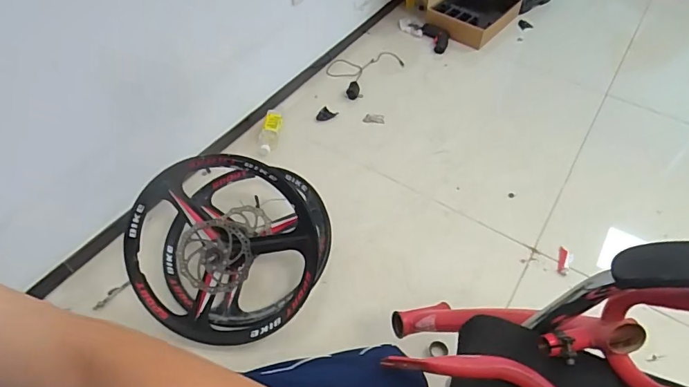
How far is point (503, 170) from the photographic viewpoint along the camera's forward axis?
4.419 ft

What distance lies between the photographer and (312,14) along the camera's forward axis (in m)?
1.481

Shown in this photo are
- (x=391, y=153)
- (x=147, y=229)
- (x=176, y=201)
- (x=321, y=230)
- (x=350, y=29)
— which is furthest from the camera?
(x=350, y=29)

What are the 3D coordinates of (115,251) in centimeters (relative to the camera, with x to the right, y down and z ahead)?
(-58.0, 14.8, 113.2)

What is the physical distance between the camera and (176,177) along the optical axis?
3.095ft

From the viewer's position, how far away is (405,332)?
0.803 metres

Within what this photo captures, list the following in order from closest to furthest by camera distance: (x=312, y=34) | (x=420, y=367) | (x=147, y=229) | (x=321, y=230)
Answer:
(x=420, y=367), (x=321, y=230), (x=147, y=229), (x=312, y=34)

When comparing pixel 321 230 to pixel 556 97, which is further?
pixel 556 97

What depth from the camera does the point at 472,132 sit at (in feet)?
4.806

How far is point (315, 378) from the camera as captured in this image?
48.6 cm

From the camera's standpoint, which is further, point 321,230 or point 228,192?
point 228,192

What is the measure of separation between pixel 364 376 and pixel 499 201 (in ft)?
2.992

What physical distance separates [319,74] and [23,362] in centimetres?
142.9

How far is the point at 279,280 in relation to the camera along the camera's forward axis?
1.206 meters

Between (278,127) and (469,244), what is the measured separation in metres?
0.664

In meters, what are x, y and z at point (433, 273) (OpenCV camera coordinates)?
(0.220, 0.197, 1.106)

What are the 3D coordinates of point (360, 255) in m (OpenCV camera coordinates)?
(0.040, 0.158, 1.145)

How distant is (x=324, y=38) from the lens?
1.597m

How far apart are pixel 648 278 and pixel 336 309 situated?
0.740 metres

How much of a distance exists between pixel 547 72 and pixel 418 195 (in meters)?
0.827

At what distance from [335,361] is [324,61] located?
1307 mm

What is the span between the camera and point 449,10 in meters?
1.839

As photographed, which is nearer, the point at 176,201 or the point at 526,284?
the point at 176,201
